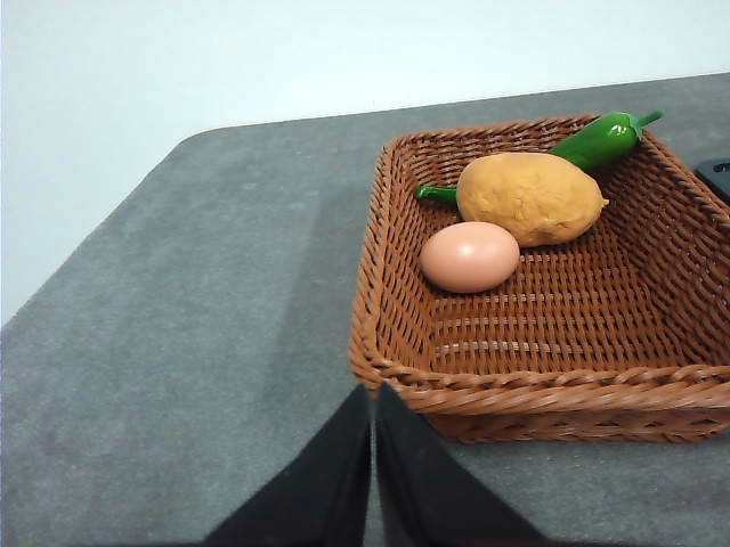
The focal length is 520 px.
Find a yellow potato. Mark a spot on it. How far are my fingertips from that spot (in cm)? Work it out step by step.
Where the fingertips would meet: at (377, 398), depth ≈ 12.3 cm
Yellow potato: at (536, 194), depth ≈ 32.0 cm
Ahead = object depth - fingertip depth = 32.0 - 12.3 = 19.7 cm
Right of the fingertips ≈ 10.0 cm
Down from the fingertips ≈ -7.9 cm
Straight-line distance = √(ahead² + right² + down²) = √(19.7² + 10.0² + (-7.9)²) = 23.5 cm
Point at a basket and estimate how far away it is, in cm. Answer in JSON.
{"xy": [601, 342], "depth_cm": 27.8}
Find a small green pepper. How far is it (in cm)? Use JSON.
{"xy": [614, 133], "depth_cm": 35.9}
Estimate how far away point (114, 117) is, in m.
0.704
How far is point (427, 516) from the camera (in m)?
0.072
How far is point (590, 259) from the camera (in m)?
0.341
